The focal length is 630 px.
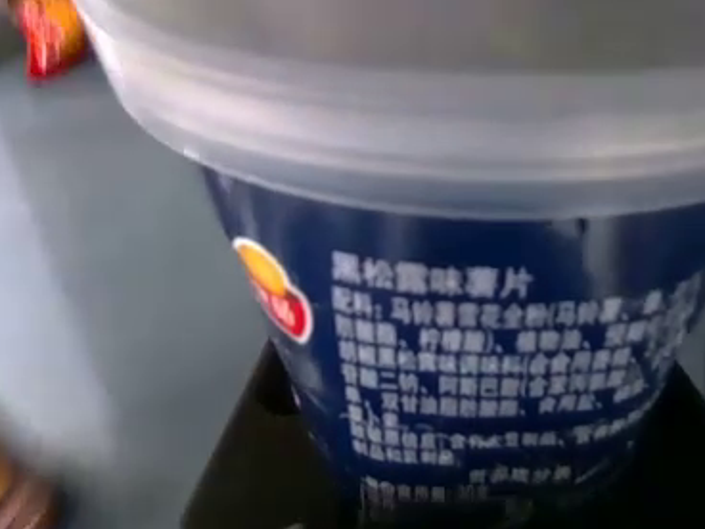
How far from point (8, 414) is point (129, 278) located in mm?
91

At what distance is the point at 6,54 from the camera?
1.643 ft

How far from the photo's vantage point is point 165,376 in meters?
0.324

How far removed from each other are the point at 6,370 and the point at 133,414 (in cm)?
7.5

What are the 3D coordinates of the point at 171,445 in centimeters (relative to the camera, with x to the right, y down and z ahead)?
(-8.4, 8.4, 30.0)

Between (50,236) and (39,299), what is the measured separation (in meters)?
0.046

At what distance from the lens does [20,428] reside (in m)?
0.309

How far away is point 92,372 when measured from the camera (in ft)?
1.075

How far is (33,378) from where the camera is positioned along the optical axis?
327 mm

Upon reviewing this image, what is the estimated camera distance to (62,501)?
0.286 metres

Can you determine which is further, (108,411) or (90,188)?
(90,188)

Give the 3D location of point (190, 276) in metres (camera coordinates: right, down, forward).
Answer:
(-0.091, 0.007, 0.364)

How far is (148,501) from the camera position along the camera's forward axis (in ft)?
0.933

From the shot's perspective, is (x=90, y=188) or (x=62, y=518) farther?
(x=90, y=188)

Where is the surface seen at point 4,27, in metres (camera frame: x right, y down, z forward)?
(-0.268, -0.184, 0.498)

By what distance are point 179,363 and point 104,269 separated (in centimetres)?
8.4

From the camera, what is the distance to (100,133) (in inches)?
17.48

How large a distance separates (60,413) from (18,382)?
3.2 cm

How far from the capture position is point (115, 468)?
294mm

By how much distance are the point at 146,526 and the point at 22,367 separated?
113mm
